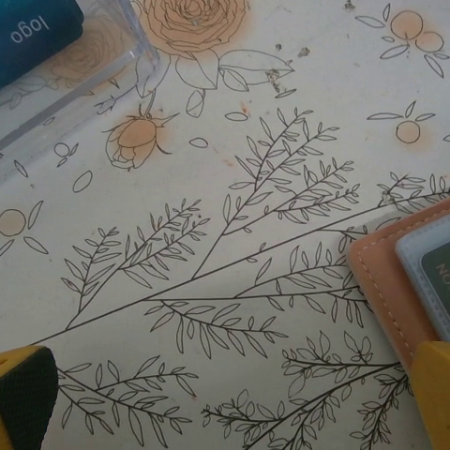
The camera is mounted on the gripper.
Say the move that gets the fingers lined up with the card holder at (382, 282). 44 millimetres right / 11 millimetres up.
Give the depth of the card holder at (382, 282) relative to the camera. 107 millimetres.
